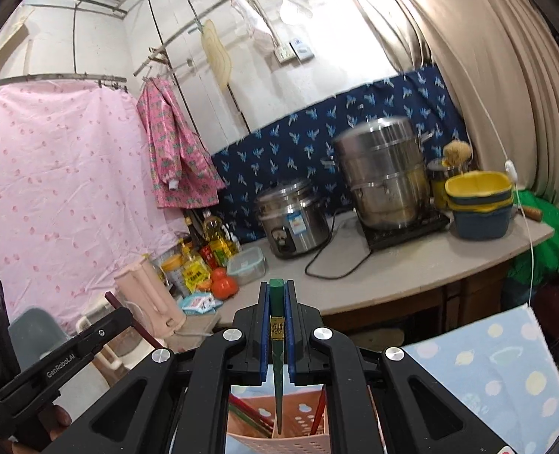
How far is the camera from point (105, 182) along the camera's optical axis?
0.76 meters

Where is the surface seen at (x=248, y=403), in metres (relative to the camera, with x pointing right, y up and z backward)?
(-0.041, -0.234, -0.241)

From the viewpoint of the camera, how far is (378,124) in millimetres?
548

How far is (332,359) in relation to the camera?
6.1 centimetres

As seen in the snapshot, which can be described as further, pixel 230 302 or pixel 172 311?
pixel 230 302

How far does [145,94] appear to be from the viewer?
934mm

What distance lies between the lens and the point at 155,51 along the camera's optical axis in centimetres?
86.1

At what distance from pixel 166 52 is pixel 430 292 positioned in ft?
5.81

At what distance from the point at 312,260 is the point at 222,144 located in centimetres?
79.0

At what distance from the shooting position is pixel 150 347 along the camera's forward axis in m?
0.53

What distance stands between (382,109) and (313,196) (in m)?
0.50

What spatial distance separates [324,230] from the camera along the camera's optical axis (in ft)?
2.85

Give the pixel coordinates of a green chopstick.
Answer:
(277, 340)

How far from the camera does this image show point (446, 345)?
0.30 m

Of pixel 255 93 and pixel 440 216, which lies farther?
pixel 255 93

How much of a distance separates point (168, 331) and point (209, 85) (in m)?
1.19

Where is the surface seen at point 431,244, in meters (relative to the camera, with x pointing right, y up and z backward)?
(0.441, -0.049, -0.568)

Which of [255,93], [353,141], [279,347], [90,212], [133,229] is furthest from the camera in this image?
[255,93]
